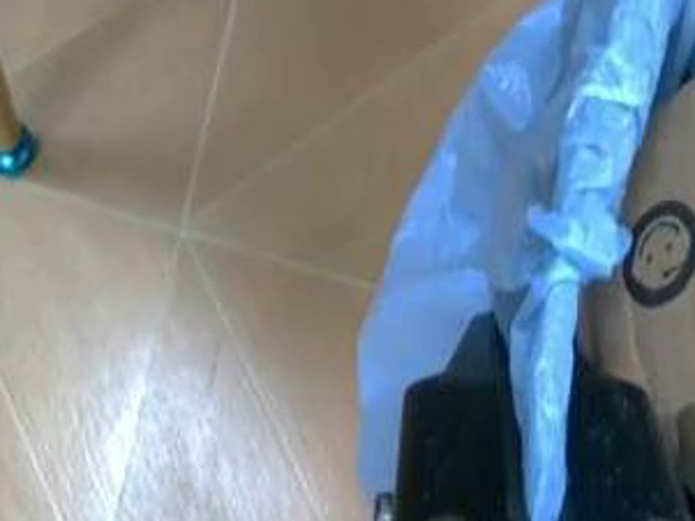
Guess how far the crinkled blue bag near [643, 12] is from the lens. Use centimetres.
11.3

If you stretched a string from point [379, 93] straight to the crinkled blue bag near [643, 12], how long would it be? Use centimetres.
49.0

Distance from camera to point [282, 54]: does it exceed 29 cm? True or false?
true

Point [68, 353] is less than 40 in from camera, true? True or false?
true

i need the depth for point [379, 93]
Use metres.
0.598

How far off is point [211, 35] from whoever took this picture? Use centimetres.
60.5

